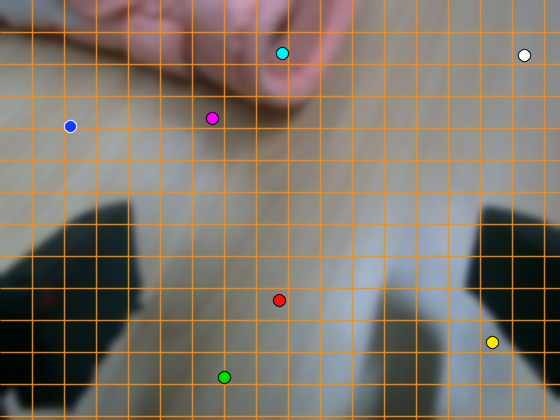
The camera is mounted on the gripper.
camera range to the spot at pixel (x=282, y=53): 12.5 cm.
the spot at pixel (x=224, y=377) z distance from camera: 9.7 cm.
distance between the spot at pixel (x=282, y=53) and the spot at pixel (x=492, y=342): 10.8 cm.
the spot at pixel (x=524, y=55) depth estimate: 17.3 cm.
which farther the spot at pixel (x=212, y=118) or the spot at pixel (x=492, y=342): The spot at pixel (x=212, y=118).
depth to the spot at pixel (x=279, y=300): 10.8 cm.
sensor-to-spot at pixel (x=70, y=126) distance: 13.0 cm.
